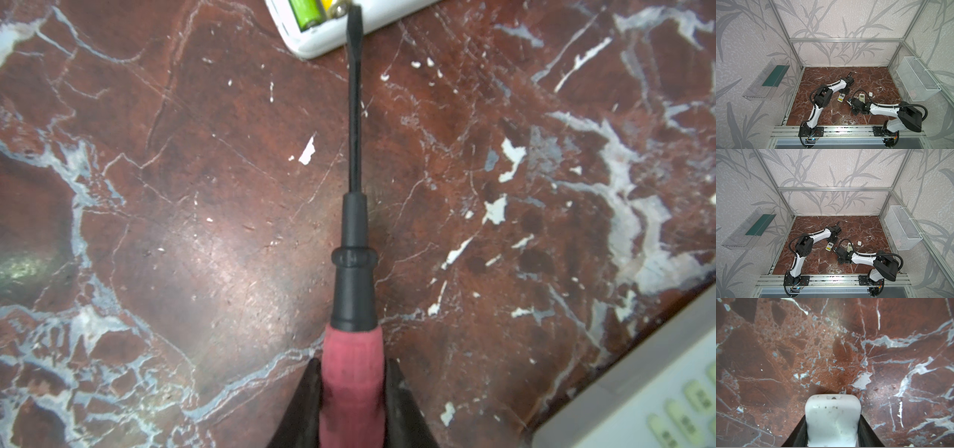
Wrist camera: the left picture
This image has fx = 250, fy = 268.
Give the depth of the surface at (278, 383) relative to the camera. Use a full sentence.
The surface at (278, 383) appears at a camera distance of 11 centimetres.
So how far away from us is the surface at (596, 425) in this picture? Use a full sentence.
The distance from the camera to the surface at (596, 425) is 9 centimetres.
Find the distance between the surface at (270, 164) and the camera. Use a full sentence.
Relative to the camera, the surface at (270, 164) sits at a depth of 11 centimetres.
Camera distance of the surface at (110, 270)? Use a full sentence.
The distance from the camera to the surface at (110, 270) comes out to 11 centimetres.
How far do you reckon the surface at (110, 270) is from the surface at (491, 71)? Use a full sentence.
Taking depth into account, the surface at (110, 270) and the surface at (491, 71) are 18 centimetres apart.
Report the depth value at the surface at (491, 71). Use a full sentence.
By my estimate, the surface at (491, 71) is 11 centimetres from the camera.
